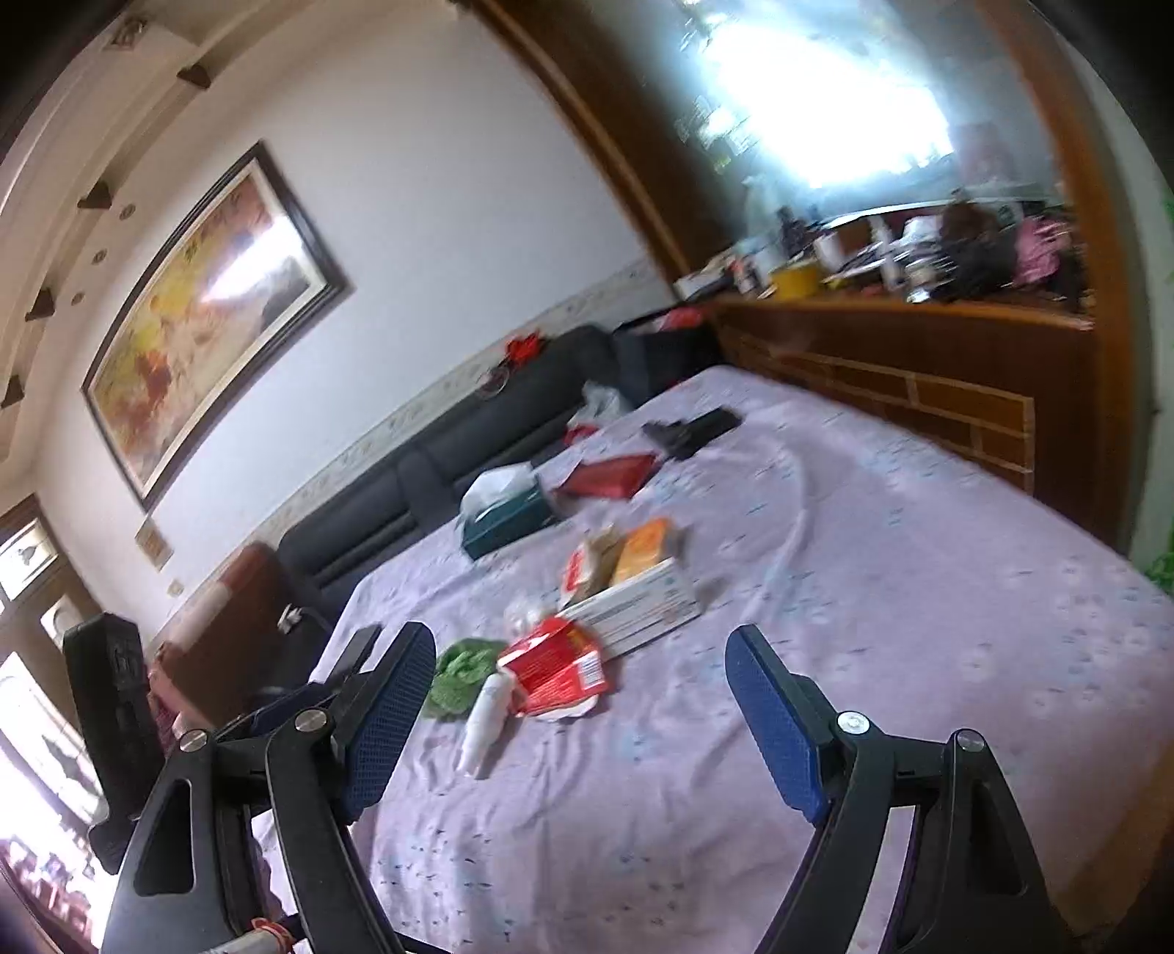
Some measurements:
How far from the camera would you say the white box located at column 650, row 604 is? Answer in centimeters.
36.5cm.

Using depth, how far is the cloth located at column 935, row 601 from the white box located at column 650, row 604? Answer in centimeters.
22.9cm.

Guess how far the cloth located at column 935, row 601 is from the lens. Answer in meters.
0.234m.

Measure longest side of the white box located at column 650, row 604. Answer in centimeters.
9.4cm.

